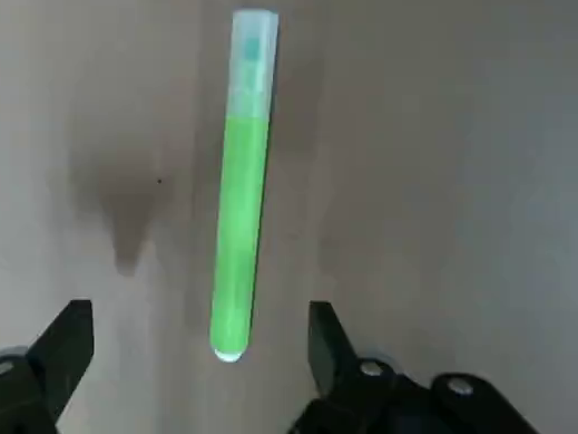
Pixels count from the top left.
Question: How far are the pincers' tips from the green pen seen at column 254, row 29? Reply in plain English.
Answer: The distance separating the green pen seen at column 254, row 29 from the fingertips is 10.0 cm.

